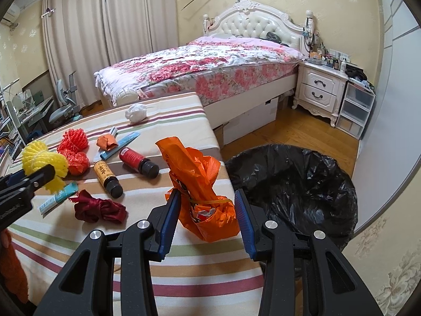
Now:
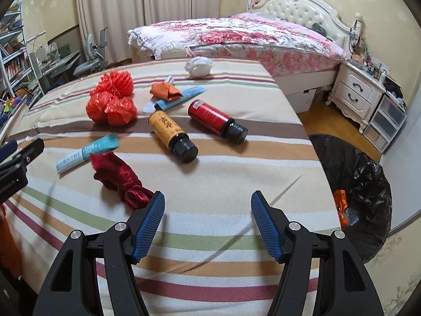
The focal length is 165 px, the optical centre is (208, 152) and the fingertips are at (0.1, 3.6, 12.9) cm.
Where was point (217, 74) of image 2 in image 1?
[152, 116]
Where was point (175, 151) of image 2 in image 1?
[107, 190]
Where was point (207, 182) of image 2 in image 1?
[128, 210]
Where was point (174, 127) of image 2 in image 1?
[106, 173]
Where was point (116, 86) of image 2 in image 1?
[73, 142]
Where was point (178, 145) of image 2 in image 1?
[108, 186]
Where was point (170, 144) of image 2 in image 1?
[105, 186]
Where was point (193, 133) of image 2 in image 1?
[123, 174]
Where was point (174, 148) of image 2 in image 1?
[106, 188]
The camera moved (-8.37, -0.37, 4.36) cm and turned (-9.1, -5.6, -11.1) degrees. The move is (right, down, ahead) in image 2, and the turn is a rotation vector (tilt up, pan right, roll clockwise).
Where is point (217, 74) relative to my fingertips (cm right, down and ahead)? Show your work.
Same point in image 1: (152, 116)
Lens distortion: too large to triangulate
Depth by eye ≈ 28.7 cm
Right of the camera ≈ 1.7 cm
Down from the camera ≈ -14.9 cm
Offset = (right, down, depth) - fingertips = (1.7, -14.9, 28.7) - (0.1, 3.6, 12.9) = (1.6, -18.5, 15.8) cm
Between the fingers? no
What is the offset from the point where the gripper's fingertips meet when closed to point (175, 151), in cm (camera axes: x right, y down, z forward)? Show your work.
Same point in image 1: (107, 190)
Lens distortion: too large to triangulate
Depth by eye ≈ 14.9 cm
Right of the camera = (x - centre x) × depth / focal length = (175 - 208) × 14.9 / 165 = -3.0 cm
Down from the camera = (y - centre y) × depth / focal length = (151 - 152) × 14.9 / 165 = -0.1 cm
Offset = (right, down, depth) - fingertips = (-3.0, -0.1, 14.9) - (0.1, 3.6, 12.9) = (-3.1, -3.7, 2.0) cm
Between the fingers? no
